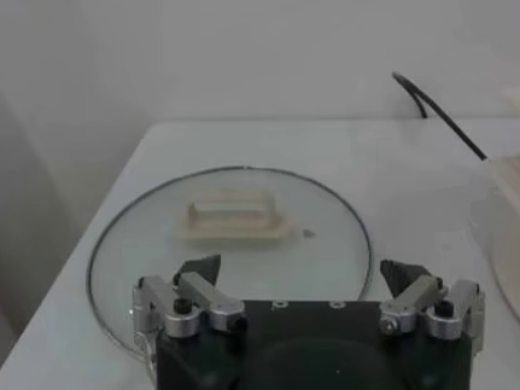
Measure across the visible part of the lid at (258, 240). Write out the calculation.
Physical size ≈ 27.8 cm
Endpoints: (88, 282), (356, 216)
Size in pixels = sqrt((356 - 88)^2 + (282 - 216)^2) = 276 px
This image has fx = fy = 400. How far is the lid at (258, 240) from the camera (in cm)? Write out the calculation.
Depth = focal length * physical size / size in pixels = 400 * 27.8 / 276 = 40.3 cm
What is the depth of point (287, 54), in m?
0.590
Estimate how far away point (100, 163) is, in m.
0.677
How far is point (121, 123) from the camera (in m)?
0.640
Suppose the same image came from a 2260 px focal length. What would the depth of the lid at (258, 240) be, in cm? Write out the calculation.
Depth = focal length * physical size / size in pixels = 2260 * 27.8 / 276 = 227.6 cm
